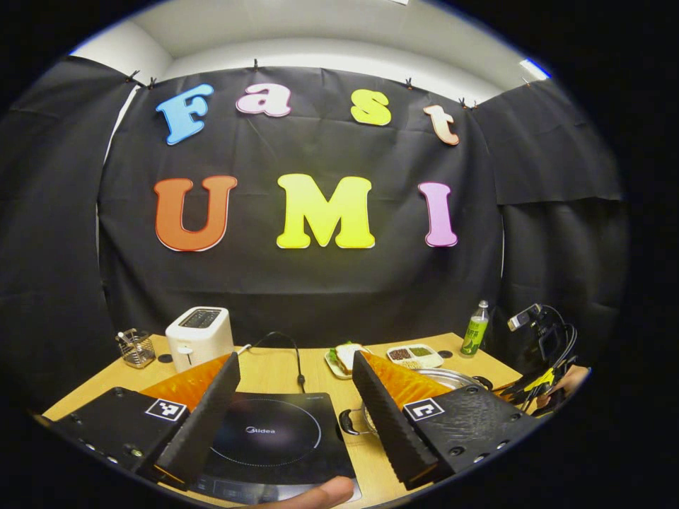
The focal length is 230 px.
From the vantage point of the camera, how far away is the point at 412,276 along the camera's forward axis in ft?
2.682

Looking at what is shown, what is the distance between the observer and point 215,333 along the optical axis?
1.386 ft

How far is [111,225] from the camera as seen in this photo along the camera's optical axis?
0.500m

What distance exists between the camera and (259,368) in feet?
1.641

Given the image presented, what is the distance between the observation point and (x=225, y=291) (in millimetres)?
670

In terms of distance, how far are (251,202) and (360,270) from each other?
456 mm

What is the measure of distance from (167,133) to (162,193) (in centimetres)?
30.6

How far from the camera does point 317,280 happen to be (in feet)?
2.488

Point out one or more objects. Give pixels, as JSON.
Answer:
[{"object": "cooktop", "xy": [265, 435]}, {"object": "wire basket", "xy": [135, 348]}]

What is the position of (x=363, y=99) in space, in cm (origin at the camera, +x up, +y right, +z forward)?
(79.4, 14.7, 79.6)

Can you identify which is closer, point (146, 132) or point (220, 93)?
point (146, 132)

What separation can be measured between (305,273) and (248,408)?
0.520 m

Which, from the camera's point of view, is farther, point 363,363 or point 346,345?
point 346,345

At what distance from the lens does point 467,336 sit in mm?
557

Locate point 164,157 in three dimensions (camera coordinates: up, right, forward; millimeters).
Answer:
(422, -621, 571)

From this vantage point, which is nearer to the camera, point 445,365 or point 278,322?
point 445,365

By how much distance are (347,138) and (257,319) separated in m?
0.836

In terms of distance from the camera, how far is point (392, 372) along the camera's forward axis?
0.113 m
